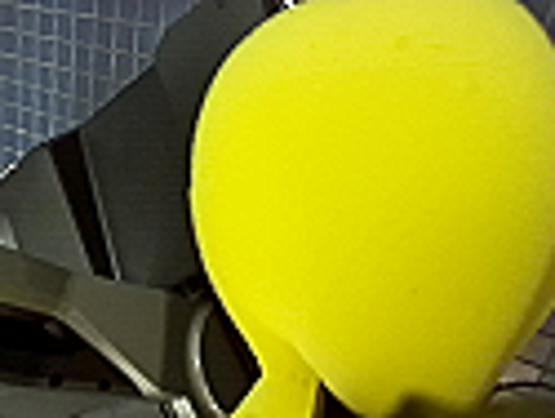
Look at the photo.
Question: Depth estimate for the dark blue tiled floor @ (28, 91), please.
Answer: Its depth is about 0.854 m.

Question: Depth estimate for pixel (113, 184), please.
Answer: Its depth is about 0.475 m.

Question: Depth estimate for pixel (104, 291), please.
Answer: Its depth is about 0.274 m.

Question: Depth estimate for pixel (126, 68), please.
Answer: Its depth is about 0.742 m.

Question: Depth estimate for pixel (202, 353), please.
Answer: Its depth is about 0.296 m.

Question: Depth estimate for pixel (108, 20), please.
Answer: Its depth is about 0.735 m.

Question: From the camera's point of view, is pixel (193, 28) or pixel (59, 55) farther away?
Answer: I'd go with pixel (59, 55).

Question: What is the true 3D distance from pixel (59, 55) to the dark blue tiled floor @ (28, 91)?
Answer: Around 0.124 m, point to point.

